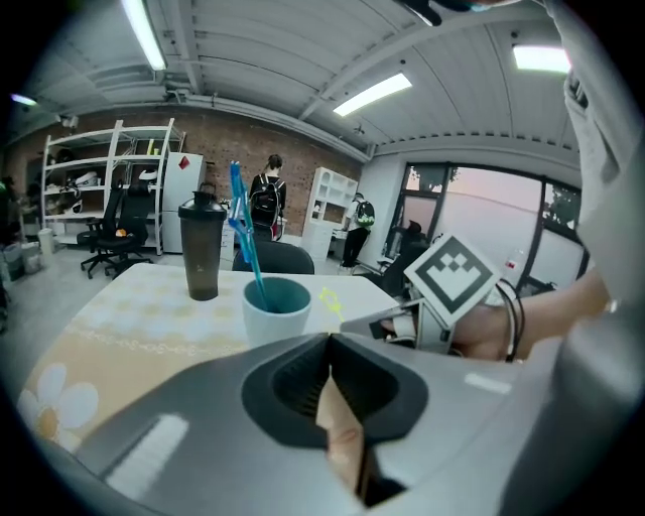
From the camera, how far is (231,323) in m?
0.239

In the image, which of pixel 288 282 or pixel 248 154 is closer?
pixel 288 282

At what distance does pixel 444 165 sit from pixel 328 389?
3.591 m

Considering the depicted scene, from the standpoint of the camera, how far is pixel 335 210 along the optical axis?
344.4 cm

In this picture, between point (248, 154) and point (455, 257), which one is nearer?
point (455, 257)

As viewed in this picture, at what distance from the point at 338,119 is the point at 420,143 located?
162.6 centimetres

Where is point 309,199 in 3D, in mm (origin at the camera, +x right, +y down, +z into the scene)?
(-369, -1278, 3154)

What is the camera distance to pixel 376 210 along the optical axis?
3.216 m

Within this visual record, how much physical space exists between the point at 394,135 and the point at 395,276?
115.84 inches

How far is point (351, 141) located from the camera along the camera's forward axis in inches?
122.60

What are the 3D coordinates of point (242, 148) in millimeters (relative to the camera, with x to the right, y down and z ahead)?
(-1520, -1969, 2178)

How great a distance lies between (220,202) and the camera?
7.582ft

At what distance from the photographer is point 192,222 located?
0.205m

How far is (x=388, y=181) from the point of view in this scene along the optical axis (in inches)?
115.65

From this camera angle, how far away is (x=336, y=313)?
352 mm

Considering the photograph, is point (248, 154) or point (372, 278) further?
point (248, 154)

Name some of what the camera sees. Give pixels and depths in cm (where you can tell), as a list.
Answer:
- cup (274, 307): 20.6 cm
- blue stick (247, 247)

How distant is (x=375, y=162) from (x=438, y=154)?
1.471 m
